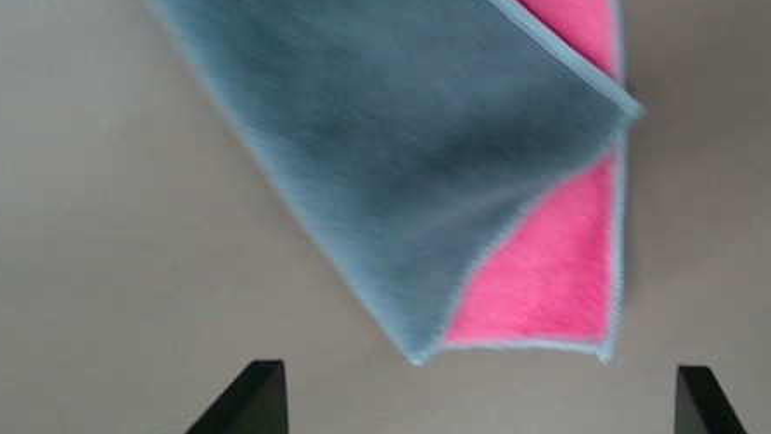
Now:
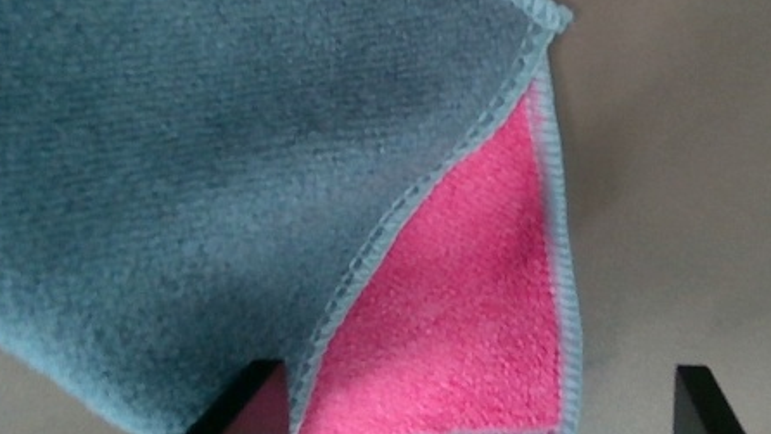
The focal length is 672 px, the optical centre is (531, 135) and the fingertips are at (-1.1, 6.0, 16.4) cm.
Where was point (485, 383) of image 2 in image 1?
[558, 308]
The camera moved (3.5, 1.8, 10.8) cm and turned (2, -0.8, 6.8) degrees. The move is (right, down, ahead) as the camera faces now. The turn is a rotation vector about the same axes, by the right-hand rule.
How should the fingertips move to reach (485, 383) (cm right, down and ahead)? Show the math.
Match in image 1: (558, 308)
Lens distortion: small
Corrected for the turn = (558, 308) rotated by (-2, 0.8, -6.8) degrees = (590, 328)
Disparity in x = 590 - 485 = 105 px
Pixels from centre = 590 - 531 = 59 px
Depth = (focal length × move right - pixels from centre × move ahead) / disparity = (672 × 3.5 - 59 × 10.8) / 105 = (2352 - 637.2) / 105 = 1714.8 / 105 = 16.3 cm
Right of the camera = (x - centre x) × depth / focal length = (485 - 531) × 16.3 / 672 = -1.1 cm
Down from the camera = (y - centre y) × depth / focal length = (383 - 135) × 16.3 / 672 = 6.0 cm
From the fingertips = (right, down, depth) - fingertips = (-1.1, 6.0, 16.3) - (-1.1, 6.0, 16.4) = (0.0, 0.0, -0.1) cm
Between the fingers? yes
